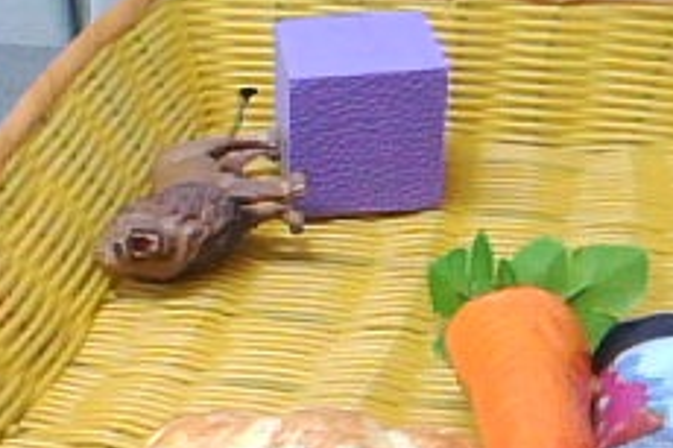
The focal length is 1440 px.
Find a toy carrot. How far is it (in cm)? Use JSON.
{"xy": [528, 314], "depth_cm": 40.6}
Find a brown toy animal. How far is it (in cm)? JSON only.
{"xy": [203, 209], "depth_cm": 51.9}
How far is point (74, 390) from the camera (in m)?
0.471
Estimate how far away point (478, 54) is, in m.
0.616
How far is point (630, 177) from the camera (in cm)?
58.8
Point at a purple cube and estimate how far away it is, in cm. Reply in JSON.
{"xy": [364, 86], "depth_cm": 53.7}
